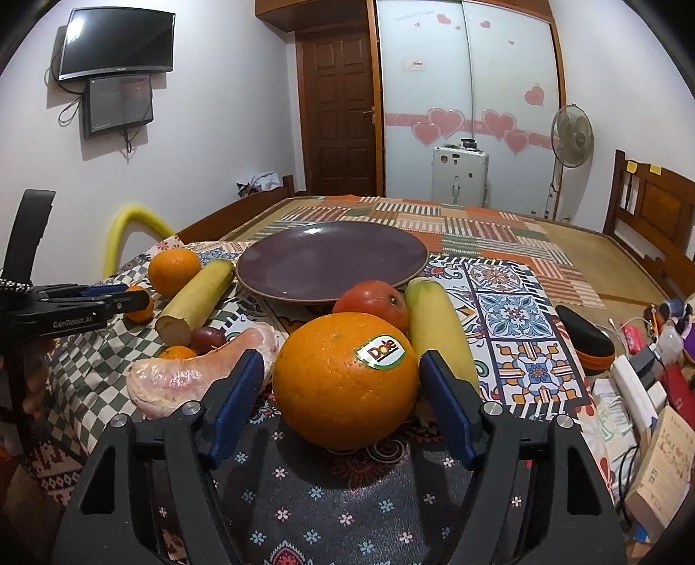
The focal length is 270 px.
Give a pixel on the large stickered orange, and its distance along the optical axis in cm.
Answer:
(348, 377), 9.3 cm

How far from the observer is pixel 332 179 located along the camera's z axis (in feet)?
8.892

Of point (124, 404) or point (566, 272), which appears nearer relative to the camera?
point (124, 404)

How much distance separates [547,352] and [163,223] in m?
1.583

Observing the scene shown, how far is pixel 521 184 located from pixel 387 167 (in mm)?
1094

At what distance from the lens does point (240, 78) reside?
1.543m

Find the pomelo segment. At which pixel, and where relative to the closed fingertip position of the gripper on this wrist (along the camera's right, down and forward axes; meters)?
(194, 373), offset (-0.081, 0.011, -0.002)

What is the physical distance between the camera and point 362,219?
3.305 ft

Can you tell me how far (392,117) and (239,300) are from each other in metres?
2.053

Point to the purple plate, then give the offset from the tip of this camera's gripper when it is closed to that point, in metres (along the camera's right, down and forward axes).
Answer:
(304, 260), offset (-0.039, -0.067, 0.164)

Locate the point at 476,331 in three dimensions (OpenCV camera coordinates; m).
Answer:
(0.107, 0.034, 0.188)

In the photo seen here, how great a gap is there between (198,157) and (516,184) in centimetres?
228.6

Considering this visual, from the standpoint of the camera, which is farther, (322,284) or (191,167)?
(191,167)

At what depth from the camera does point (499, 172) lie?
1656 mm

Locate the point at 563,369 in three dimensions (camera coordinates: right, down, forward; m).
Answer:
(0.163, 0.059, 0.138)

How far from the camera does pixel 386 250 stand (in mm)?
287

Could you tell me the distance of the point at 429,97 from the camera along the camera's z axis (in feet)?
5.102

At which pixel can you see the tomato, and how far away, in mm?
(374, 299), 153 mm

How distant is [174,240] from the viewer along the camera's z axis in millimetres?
699

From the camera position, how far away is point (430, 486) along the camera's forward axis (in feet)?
0.311

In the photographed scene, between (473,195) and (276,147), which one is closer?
(473,195)
